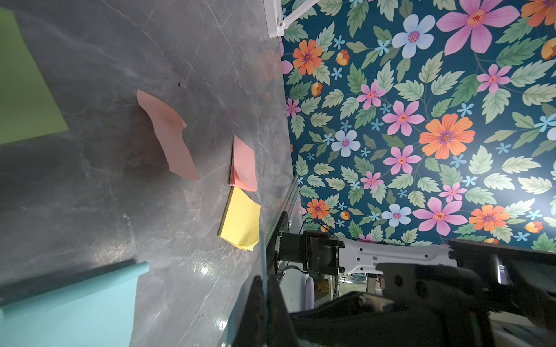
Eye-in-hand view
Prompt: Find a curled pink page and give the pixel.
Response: (168, 138)

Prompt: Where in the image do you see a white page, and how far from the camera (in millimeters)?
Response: no white page visible

